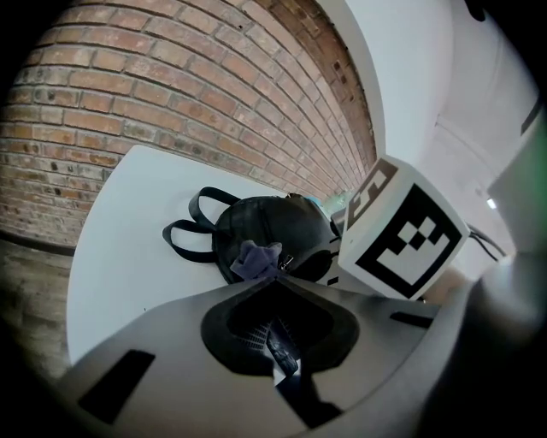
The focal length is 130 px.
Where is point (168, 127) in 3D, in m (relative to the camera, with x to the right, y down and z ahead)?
(-0.313, -0.266, 0.280)

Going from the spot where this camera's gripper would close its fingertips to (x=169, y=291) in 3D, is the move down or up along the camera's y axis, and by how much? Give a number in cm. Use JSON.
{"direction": "down", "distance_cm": 5.1}

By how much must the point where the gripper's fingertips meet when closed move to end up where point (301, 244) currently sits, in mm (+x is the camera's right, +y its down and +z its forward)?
(51, 6, 148)

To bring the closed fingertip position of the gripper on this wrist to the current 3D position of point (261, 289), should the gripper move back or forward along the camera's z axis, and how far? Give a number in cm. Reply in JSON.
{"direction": "back", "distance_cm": 2.5}

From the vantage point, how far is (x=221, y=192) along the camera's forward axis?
0.33 metres

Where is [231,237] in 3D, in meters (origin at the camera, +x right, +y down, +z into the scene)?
(-0.073, 0.039, 0.220)

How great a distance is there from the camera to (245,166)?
20.57 inches

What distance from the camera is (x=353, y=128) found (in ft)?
2.00

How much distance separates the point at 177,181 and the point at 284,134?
436 mm

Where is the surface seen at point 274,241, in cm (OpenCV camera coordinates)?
(0.4, 5.3, 25.5)

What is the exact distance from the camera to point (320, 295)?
0.07m

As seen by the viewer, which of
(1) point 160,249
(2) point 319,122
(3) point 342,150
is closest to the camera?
(1) point 160,249

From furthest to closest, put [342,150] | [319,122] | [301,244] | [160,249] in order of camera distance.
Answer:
[342,150] > [319,122] > [301,244] > [160,249]

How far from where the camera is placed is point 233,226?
260 millimetres

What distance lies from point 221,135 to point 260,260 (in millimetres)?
432

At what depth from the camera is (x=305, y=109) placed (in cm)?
43.3

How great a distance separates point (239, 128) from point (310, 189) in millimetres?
628

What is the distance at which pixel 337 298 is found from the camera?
66mm

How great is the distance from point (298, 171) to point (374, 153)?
2.809 ft

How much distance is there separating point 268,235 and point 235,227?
0.230ft

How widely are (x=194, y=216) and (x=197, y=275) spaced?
0.342 ft

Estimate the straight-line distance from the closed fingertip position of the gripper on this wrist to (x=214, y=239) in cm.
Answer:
16.8

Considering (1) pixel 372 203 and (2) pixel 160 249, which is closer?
(1) pixel 372 203

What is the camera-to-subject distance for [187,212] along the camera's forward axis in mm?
245

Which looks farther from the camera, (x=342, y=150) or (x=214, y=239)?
(x=342, y=150)

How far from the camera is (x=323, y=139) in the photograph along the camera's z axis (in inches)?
23.18
